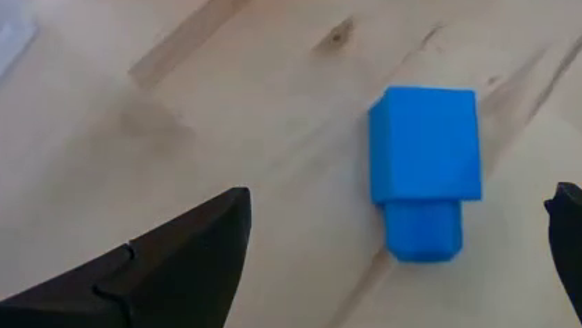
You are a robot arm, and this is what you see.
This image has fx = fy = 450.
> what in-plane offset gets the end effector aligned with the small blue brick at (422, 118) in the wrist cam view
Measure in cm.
right 1.2 centimeters, up 0.5 centimeters
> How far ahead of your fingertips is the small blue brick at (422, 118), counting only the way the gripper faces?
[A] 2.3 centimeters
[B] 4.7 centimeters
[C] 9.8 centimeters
B
